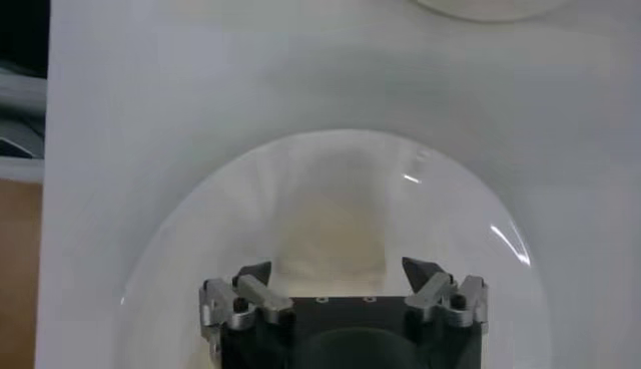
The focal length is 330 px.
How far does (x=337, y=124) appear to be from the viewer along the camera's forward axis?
260 mm

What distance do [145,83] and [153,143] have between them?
0.144 feet

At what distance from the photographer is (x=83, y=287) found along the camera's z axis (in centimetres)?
23.0

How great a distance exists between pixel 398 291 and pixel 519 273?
0.335ft

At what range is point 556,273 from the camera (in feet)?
0.959

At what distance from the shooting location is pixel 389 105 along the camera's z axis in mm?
267

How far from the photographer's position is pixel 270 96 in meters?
0.252

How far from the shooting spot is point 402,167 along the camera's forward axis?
0.820ft

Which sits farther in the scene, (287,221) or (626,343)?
(626,343)

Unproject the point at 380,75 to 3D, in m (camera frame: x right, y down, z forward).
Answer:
(0.045, -0.090, 0.266)

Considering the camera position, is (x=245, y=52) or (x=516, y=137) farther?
(x=516, y=137)

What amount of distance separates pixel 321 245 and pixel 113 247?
0.148m

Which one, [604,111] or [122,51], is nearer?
[122,51]

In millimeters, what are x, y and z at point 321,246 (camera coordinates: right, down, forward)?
(-2, 43, 250)

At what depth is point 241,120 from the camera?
0.249 meters

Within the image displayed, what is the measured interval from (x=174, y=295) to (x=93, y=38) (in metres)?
0.190

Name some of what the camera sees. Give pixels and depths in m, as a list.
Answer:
- baozi (331, 233): 0.251 m

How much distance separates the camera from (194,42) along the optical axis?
244mm
